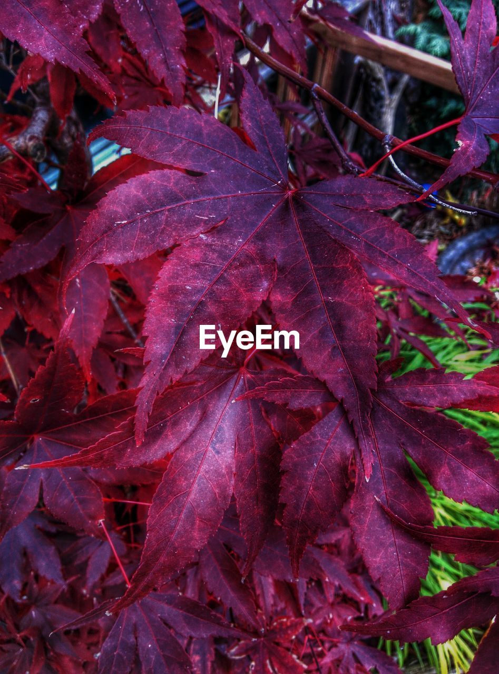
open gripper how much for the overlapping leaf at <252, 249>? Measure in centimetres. 9.3 cm.
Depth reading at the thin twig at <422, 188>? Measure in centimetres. 12.5 cm.
